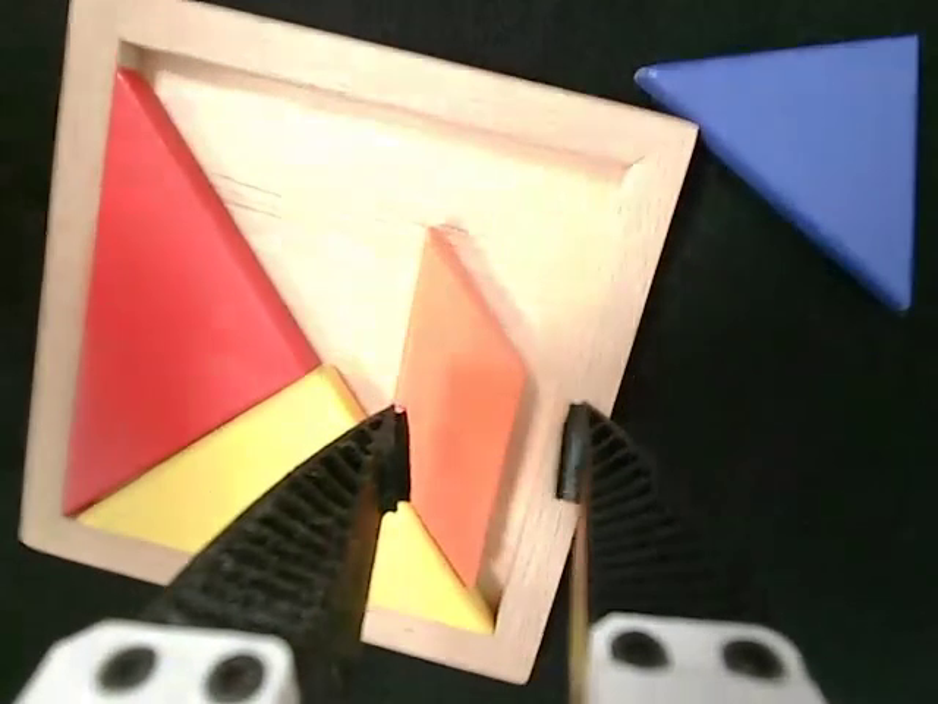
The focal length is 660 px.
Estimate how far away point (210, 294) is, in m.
0.143
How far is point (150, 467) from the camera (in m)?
0.153
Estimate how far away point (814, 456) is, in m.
0.143
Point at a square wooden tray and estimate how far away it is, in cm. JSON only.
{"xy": [381, 74], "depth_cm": 13.3}
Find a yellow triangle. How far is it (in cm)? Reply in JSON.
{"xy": [233, 470], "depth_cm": 15.0}
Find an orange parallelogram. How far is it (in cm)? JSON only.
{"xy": [462, 382], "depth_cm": 14.4}
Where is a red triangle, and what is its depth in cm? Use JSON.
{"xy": [161, 324], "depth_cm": 14.5}
